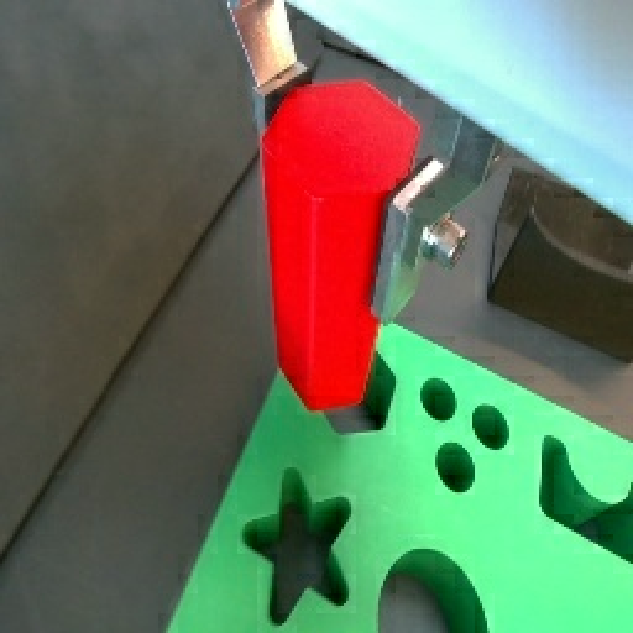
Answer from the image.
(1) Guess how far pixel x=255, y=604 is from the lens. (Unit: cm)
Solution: 18.1 cm
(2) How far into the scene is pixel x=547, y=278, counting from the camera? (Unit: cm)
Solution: 30.0 cm
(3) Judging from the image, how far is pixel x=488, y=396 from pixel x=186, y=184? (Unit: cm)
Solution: 26.7 cm
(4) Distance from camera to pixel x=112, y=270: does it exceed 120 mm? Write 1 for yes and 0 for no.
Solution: 1
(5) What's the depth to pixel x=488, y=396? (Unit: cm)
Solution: 23.6 cm
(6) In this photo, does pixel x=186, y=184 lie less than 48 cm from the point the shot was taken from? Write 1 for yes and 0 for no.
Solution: 1
